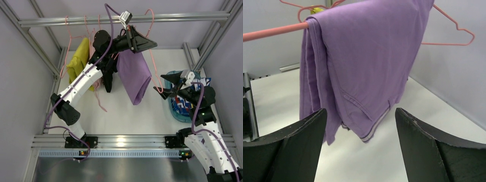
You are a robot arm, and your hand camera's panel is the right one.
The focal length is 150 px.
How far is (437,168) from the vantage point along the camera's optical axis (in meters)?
0.07

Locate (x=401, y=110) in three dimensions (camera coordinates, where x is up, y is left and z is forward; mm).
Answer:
(-17, -35, 141)

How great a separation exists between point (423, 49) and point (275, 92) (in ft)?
2.30

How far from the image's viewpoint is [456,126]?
1.854 ft

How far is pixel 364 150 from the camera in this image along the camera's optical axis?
18.49 inches

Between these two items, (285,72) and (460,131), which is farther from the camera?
(285,72)

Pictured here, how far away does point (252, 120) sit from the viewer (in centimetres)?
52.0

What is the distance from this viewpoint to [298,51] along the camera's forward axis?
79.6 cm

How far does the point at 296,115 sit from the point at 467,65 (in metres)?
0.68

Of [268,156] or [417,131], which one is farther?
[417,131]

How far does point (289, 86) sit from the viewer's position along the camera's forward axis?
678 mm

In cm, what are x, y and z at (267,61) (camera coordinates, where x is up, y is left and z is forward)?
(15.5, 49.3, 75.0)

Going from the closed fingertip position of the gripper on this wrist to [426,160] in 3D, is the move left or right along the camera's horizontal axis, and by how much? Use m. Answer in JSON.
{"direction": "right", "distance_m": 0.038}

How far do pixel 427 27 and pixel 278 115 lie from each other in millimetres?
714

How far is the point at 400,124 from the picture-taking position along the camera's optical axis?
0.13 m

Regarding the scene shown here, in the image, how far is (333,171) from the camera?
1.368ft

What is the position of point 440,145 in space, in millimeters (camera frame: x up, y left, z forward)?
(-24, -34, 67)

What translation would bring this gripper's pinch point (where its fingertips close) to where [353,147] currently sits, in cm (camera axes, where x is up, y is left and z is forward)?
(-15.7, 3.2, 32.6)

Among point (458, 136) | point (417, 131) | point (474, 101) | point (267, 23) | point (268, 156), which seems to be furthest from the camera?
point (267, 23)

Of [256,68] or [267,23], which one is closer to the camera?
[267,23]

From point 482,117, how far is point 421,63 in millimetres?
343

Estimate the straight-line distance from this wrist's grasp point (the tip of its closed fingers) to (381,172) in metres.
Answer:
0.35

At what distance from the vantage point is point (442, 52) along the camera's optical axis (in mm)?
634

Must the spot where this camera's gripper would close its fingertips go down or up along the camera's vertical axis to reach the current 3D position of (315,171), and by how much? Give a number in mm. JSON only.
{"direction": "down", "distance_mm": 43}

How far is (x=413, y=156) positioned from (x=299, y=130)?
0.252 feet

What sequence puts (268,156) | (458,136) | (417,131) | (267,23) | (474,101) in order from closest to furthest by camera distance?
(268,156)
(417,131)
(458,136)
(474,101)
(267,23)

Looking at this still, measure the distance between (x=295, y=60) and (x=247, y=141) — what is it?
48.4 centimetres
